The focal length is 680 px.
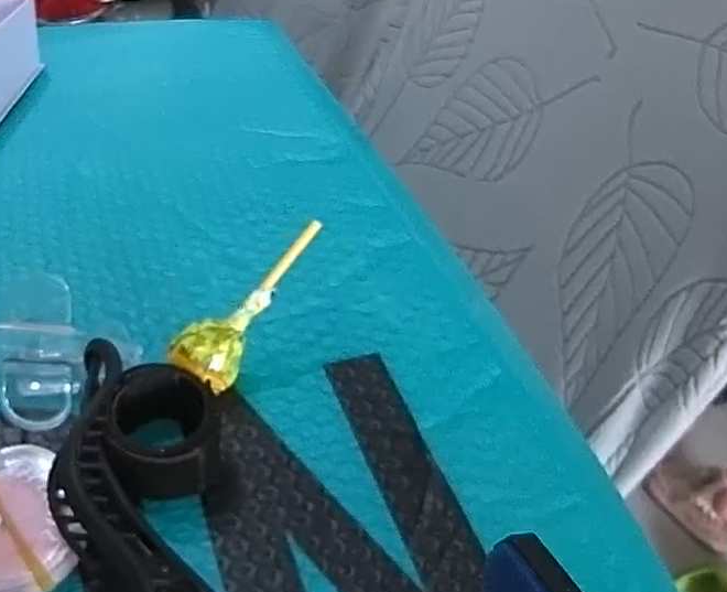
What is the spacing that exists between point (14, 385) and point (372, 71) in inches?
18.15

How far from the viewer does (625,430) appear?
1.292 feet

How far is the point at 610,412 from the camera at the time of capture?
1.300 ft

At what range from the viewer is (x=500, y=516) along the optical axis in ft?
0.73

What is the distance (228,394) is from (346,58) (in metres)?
0.59

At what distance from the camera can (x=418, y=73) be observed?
1.781 ft

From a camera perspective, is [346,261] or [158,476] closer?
[158,476]

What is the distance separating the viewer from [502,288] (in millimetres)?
462

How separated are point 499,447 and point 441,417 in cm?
2.5

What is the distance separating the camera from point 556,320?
0.43 m

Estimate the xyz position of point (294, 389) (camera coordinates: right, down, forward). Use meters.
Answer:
(-0.026, 0.036, 0.257)

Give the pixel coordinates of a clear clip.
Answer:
[31,357]

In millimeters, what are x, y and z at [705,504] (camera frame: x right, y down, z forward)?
(678, 374, 1147)

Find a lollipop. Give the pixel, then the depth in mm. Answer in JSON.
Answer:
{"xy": [219, 345], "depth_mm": 236}

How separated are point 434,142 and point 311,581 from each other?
392 mm

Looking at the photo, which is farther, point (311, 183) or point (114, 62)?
point (114, 62)

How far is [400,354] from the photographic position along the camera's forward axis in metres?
0.28

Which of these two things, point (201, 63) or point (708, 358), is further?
point (201, 63)

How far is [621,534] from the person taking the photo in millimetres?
220

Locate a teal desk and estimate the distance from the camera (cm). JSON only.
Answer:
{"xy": [242, 115], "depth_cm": 40.2}
